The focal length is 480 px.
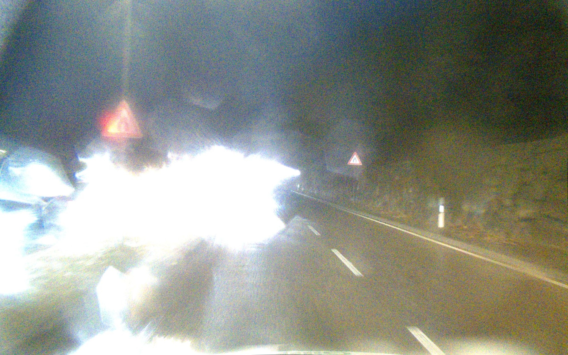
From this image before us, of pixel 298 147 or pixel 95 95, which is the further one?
pixel 298 147

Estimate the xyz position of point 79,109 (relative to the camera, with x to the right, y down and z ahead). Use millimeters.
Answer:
(-4289, -1264, 9798)

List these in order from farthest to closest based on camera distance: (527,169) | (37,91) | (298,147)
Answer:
(298,147) > (527,169) > (37,91)

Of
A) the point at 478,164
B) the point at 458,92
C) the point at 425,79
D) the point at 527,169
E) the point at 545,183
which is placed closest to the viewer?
the point at 545,183

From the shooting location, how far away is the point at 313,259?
31.3 ft

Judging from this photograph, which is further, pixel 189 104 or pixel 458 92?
pixel 458 92

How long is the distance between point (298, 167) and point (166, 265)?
193 ft

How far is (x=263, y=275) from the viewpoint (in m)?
7.74

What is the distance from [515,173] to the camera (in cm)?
1158

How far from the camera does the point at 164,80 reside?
10268 millimetres

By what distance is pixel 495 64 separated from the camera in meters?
21.9

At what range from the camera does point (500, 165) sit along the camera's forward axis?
1262 centimetres

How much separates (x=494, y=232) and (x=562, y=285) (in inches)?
203

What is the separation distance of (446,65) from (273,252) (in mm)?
16115

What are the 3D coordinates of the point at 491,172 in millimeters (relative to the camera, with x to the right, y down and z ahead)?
(5475, -42, 12900)

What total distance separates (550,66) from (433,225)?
6787 millimetres

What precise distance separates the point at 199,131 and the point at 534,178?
25.0ft

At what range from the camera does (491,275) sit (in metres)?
8.08

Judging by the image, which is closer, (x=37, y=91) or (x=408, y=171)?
(x=37, y=91)

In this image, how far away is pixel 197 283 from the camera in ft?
24.1

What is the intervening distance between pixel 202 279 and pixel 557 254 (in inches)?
261

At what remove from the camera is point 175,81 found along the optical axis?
10.3m

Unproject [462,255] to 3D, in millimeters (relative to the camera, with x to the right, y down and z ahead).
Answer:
(3755, 1667, 10301)
